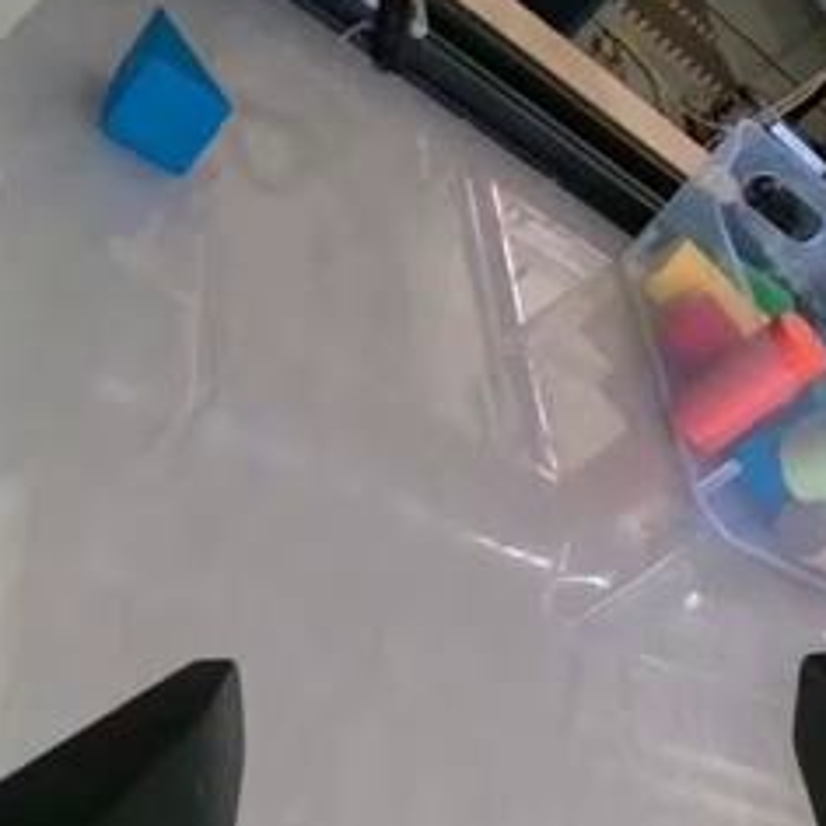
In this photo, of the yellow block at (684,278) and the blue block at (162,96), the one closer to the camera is the blue block.
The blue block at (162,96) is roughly 0.033 meters across.
